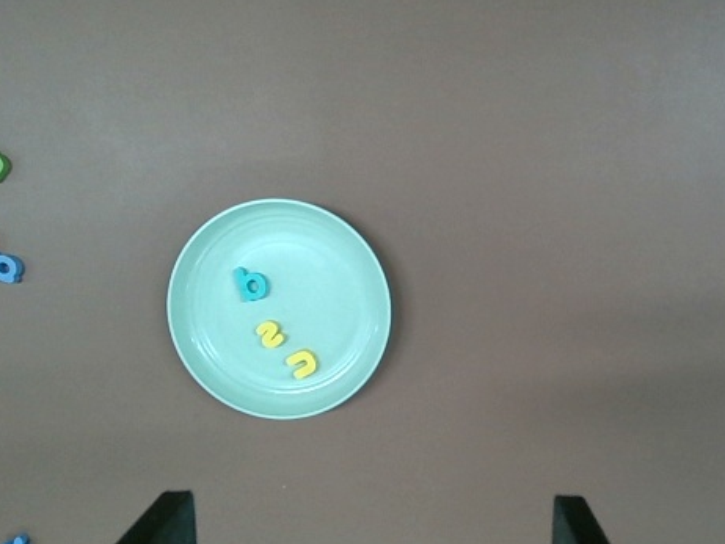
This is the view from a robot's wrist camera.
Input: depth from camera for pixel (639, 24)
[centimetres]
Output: Around 51 centimetres.
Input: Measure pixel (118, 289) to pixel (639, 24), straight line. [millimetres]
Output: ~525 millimetres
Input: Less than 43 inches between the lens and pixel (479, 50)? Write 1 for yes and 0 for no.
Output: 1
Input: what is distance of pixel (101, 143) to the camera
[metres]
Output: The depth is 0.57 metres.
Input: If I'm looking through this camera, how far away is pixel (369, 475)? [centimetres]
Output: Somewhere near 58 centimetres.
